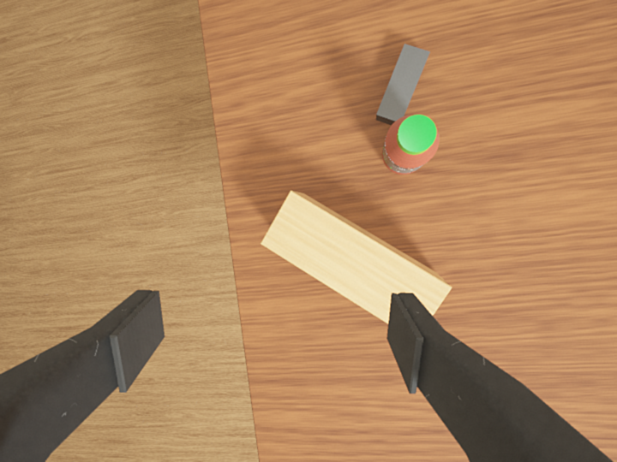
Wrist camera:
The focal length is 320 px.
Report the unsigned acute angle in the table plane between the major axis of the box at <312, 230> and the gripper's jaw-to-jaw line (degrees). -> 30
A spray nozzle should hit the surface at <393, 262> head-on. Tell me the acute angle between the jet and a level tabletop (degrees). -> 90
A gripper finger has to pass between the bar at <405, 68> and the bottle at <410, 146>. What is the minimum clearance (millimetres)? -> 5
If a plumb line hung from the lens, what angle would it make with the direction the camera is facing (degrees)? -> 11
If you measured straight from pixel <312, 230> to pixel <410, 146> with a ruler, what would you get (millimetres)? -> 114
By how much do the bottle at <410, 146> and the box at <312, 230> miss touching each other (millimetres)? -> 71
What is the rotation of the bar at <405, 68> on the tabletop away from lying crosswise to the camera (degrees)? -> 69
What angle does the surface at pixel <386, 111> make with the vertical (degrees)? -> 89
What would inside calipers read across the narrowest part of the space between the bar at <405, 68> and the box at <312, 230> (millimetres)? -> 111
